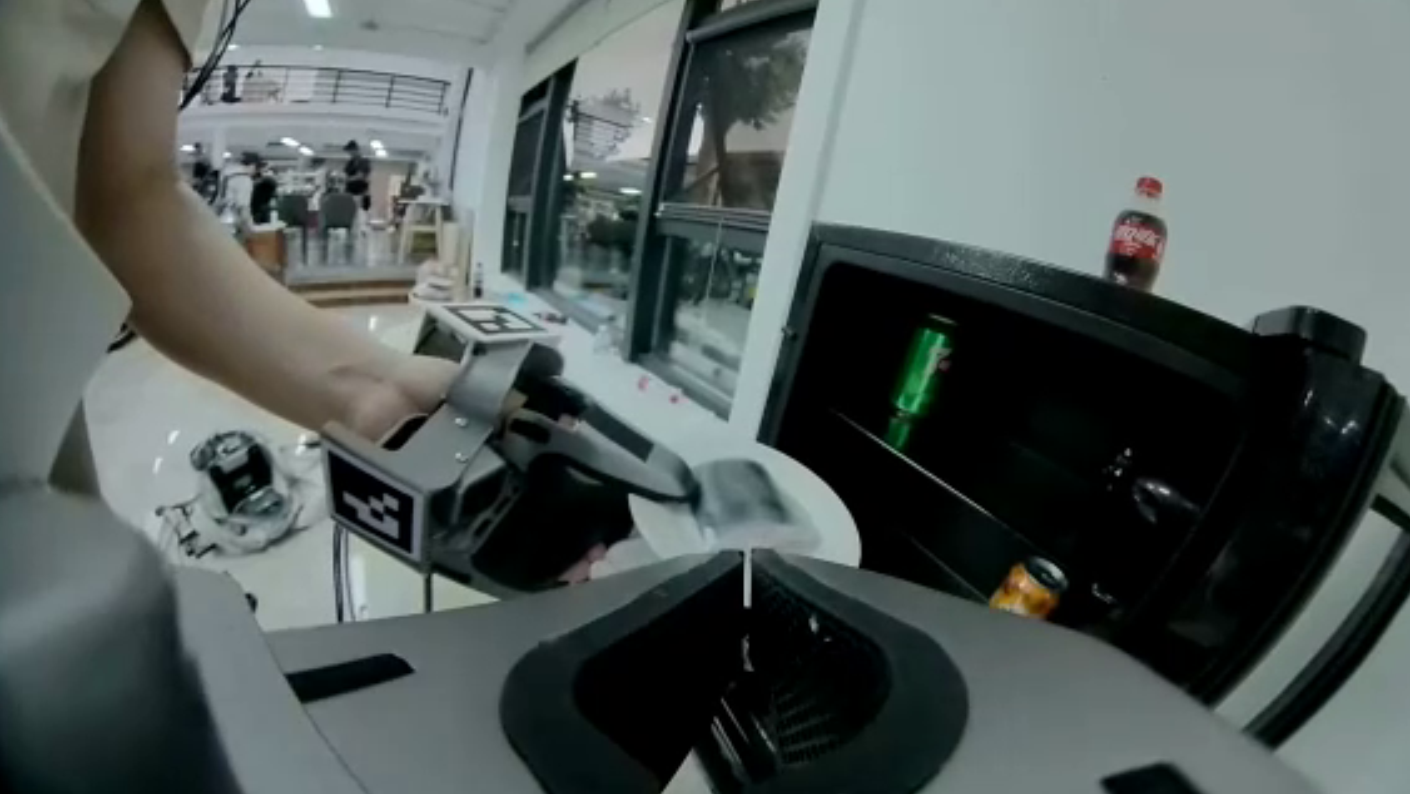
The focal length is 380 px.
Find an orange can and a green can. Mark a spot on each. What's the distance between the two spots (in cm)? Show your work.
Orange can: pixel (1033, 589), depth ~ 28.9 cm
Green can: pixel (932, 344), depth ~ 38.3 cm
Difference in the image plane ~ 25.6 cm
Depth difference = 38.3 - 28.9 = 9.4 cm
Distance = sqrt(difference in the image plane**2 + depth difference**2) = sqrt(25.6**2 + 9.4**2) = 27.3 cm
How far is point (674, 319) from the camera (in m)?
1.79
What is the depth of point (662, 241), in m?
1.64
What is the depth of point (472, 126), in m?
3.06
